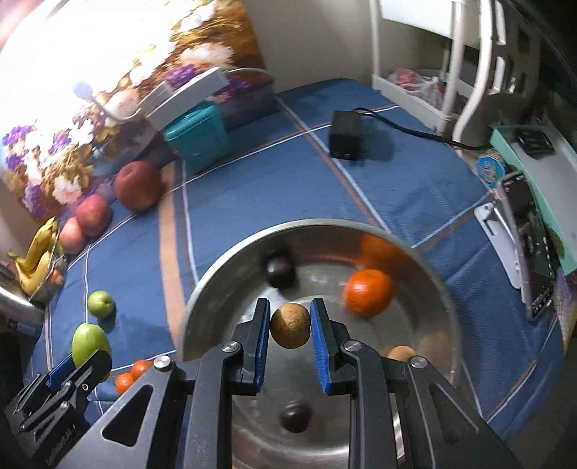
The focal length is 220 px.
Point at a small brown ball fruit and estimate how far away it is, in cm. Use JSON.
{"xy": [290, 325], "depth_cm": 11.0}
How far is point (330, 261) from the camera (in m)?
0.197
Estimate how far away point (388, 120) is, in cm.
28.1
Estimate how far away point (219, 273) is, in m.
0.184
